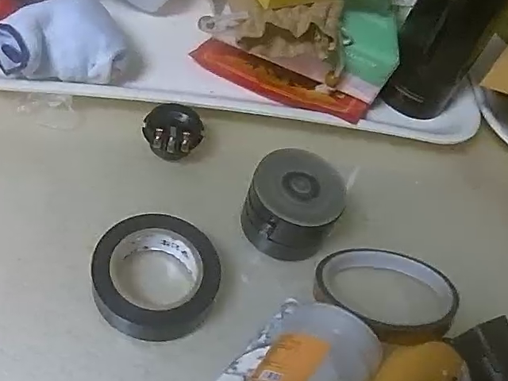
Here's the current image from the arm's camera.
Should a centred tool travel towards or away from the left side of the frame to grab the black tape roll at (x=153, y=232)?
towards
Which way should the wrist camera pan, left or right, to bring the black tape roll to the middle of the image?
left
